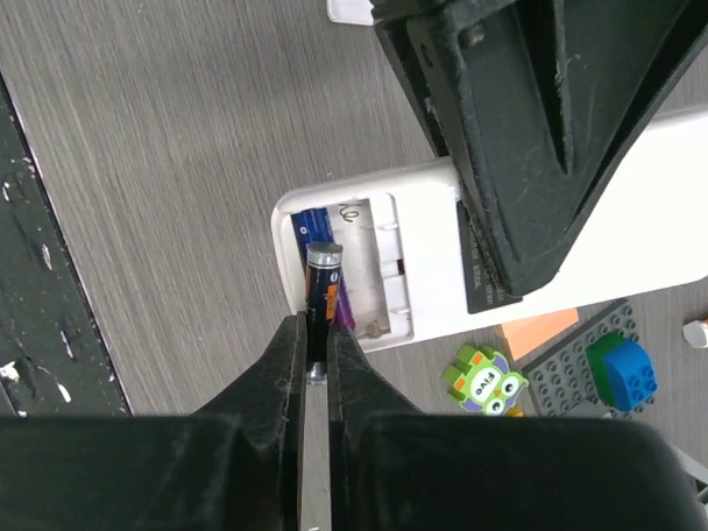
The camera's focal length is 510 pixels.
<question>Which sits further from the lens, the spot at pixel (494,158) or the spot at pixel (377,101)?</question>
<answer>the spot at pixel (377,101)</answer>
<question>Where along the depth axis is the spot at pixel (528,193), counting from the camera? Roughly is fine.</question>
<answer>13 cm</answer>
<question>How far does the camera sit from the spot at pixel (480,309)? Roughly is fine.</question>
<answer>16 cm</answer>
